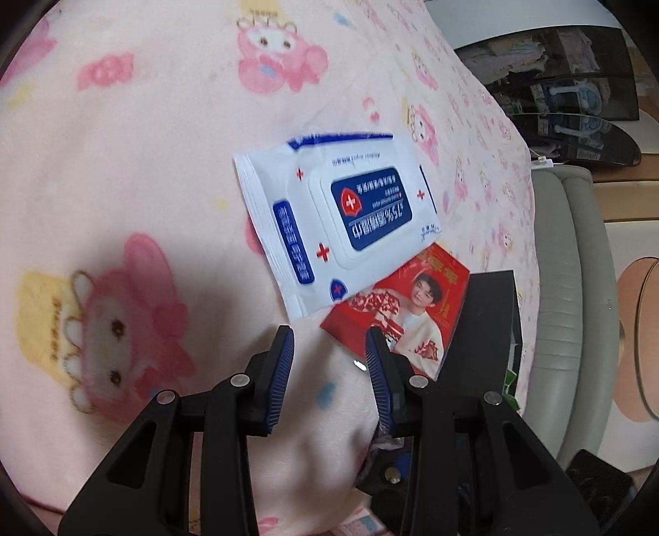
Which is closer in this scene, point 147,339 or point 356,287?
point 147,339

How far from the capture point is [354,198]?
0.481 ft

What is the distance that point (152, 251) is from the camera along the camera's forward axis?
3.37 inches

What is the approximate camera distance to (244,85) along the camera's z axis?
11.0 centimetres

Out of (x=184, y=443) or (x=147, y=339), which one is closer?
(x=184, y=443)

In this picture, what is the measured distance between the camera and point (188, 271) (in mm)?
97

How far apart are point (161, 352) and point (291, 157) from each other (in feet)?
0.373

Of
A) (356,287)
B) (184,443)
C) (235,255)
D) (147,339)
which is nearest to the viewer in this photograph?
(184,443)

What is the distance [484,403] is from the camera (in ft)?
0.201

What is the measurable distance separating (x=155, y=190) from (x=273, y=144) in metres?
0.068

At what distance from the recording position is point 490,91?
116.8cm

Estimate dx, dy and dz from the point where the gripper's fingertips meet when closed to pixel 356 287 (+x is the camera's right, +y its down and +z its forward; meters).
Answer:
(0.017, -0.023, 0.020)

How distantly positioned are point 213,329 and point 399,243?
0.444 ft

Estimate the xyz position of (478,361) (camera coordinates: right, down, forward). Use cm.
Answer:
(12.5, 7.7, 17.3)

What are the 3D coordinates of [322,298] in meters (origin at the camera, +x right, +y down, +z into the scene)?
(-0.003, 0.016, 0.136)

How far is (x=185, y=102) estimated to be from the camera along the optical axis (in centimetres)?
8.9

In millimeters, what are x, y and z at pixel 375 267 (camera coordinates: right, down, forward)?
(31, 0, 161)

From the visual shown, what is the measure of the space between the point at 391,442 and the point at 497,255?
0.495 meters

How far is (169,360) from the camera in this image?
89mm

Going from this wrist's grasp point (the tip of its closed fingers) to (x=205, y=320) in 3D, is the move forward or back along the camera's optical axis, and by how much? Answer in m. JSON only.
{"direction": "back", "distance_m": 0.029}

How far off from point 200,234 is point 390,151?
15.1 centimetres

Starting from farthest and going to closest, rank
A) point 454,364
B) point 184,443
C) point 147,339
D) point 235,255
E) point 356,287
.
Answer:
point 454,364 > point 356,287 > point 235,255 > point 147,339 > point 184,443

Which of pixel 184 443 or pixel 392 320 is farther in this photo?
pixel 392 320

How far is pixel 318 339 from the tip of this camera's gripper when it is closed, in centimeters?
1.8

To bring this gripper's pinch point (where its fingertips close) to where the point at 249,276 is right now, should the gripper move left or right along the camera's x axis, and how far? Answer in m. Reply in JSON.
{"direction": "left", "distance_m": 0.037}

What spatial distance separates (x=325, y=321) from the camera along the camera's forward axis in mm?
150

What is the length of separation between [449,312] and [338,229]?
11.9 cm
